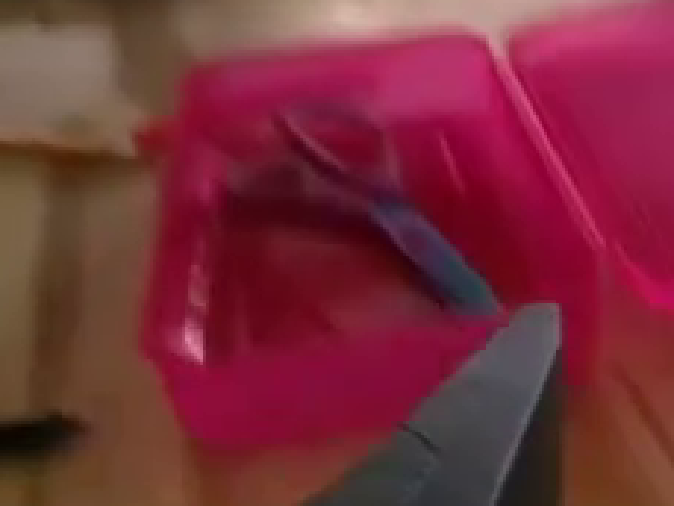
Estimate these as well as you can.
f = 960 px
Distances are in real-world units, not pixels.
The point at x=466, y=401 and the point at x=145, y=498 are 22 centimeters apart.
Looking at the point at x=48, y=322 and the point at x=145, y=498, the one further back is the point at x=48, y=322.
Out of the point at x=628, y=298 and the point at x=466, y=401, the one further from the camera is the point at x=628, y=298.
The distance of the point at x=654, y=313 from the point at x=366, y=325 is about 10 centimeters.
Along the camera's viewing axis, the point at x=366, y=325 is 33 centimeters out.
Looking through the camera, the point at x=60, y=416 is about 31 centimeters away.
